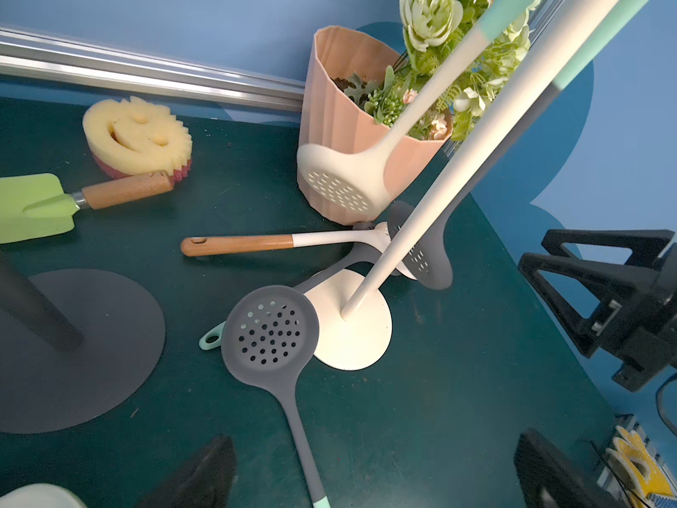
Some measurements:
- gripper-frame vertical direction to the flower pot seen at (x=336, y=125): Up.
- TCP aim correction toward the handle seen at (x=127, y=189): 26.5 cm left, then 2.7 cm up.
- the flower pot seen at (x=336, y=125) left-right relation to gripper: Left.
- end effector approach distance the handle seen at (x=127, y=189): 24.8 cm.
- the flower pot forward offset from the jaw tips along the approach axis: 29.4 cm.
